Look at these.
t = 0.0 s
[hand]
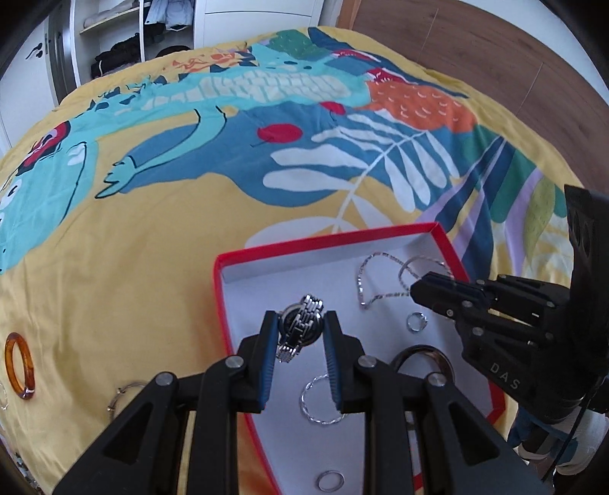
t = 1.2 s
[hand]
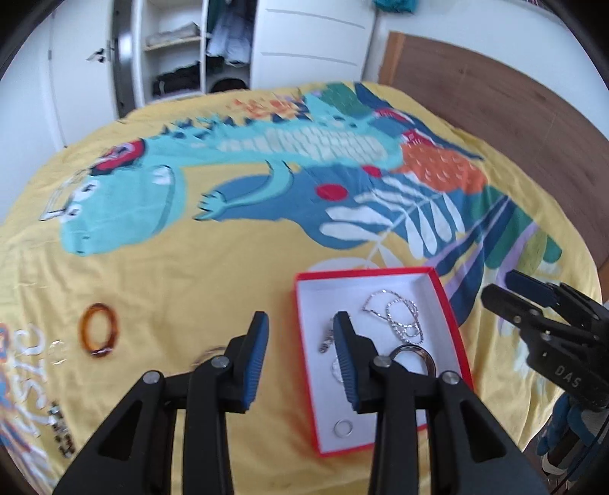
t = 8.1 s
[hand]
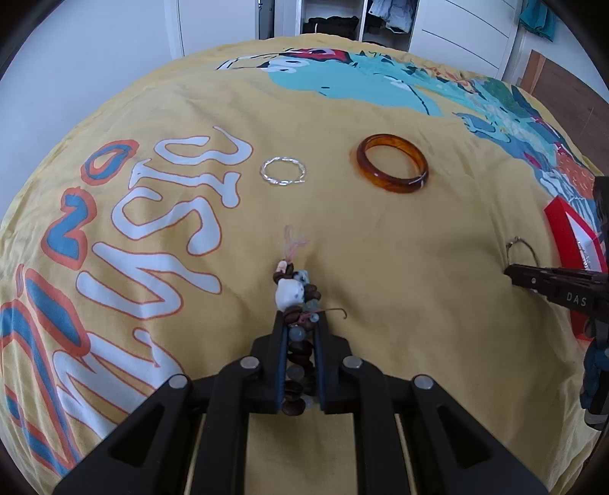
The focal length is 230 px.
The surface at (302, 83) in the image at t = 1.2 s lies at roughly 1144 millimetres from the camera.
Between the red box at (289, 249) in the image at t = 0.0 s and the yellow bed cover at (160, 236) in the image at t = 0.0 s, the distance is 120 millimetres.
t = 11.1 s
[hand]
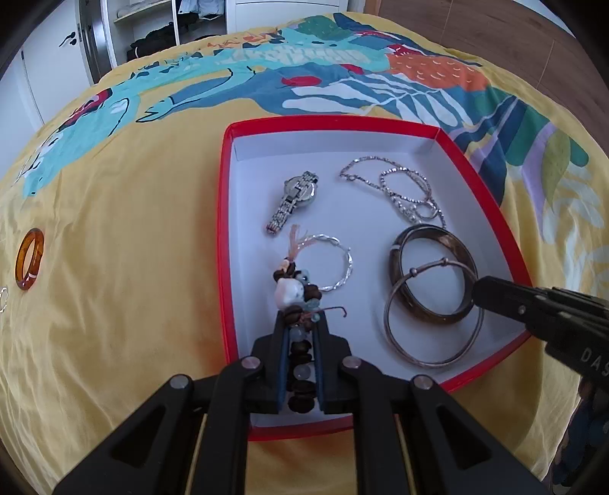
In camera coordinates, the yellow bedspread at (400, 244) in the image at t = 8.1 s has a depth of 156 millimetres.
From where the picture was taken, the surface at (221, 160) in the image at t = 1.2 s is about 461 millimetres away.
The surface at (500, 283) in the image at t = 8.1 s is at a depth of 141 millimetres.
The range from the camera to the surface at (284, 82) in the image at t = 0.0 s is 397 millimetres.
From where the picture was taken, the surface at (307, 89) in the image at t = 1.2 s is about 859 millimetres away.
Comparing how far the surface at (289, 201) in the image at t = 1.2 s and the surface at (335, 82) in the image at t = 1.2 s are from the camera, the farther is the surface at (335, 82) in the image at t = 1.2 s.
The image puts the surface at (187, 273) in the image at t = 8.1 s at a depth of 124 millimetres.
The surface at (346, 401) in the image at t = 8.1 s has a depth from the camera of 64 millimetres.
